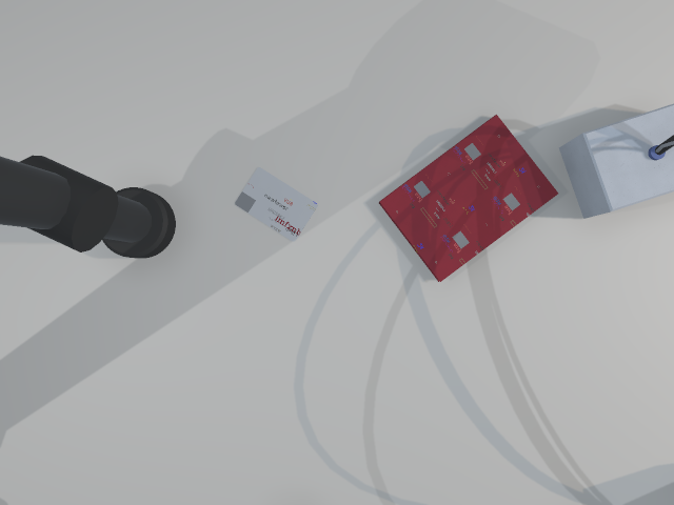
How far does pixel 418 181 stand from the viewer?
0.600 metres

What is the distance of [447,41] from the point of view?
0.622 m

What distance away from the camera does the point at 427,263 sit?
595 millimetres

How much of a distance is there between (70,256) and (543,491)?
0.621 m

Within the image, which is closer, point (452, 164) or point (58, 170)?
point (58, 170)

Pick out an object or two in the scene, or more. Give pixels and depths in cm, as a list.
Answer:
- book (468, 198): 59.8 cm
- card (276, 204): 61.6 cm

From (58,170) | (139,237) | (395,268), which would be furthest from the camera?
(395,268)

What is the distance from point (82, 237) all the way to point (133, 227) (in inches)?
4.27

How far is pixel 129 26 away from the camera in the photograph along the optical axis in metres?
0.633

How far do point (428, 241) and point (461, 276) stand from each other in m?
0.059

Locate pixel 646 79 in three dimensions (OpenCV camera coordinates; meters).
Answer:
(0.367, -0.206, 0.613)

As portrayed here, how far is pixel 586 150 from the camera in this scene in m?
0.552

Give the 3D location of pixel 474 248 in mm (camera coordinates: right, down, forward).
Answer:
(158, -4, 595)

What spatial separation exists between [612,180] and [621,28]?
0.695 ft

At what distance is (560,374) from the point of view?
23.58 inches

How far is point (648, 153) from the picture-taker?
54.3 cm

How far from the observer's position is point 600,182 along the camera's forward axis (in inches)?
21.43

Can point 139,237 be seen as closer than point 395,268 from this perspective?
Yes
